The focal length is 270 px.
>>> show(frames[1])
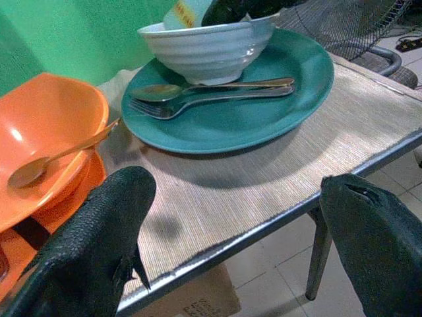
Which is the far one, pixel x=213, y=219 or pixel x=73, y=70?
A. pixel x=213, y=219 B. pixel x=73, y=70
B
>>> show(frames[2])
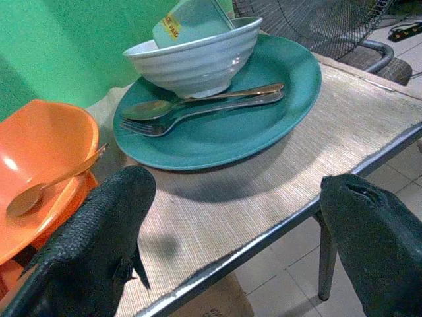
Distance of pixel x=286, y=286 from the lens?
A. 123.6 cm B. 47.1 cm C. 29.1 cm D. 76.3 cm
D
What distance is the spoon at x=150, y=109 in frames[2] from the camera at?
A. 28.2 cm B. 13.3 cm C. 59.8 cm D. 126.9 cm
A
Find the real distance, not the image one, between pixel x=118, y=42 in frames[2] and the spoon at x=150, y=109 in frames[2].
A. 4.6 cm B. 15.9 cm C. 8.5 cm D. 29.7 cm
B
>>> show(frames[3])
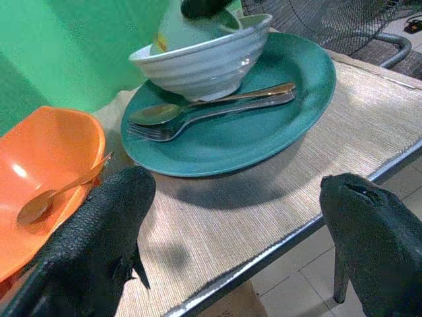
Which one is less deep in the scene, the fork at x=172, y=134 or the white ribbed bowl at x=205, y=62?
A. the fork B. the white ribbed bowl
B
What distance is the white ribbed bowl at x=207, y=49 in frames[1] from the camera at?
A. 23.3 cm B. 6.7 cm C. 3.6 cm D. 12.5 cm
A
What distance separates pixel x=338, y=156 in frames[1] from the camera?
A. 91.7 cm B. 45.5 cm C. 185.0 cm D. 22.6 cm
D
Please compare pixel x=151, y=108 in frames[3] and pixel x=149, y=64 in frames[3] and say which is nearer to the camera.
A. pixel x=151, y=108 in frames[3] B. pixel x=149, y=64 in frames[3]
B
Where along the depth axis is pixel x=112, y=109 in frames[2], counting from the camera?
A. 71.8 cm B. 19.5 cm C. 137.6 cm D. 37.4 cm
D
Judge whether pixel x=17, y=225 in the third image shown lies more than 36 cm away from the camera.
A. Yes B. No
B
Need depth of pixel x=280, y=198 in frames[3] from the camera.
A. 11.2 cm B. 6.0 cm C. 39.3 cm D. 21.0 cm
D
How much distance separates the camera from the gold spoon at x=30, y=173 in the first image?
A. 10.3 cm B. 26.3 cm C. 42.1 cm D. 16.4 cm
B
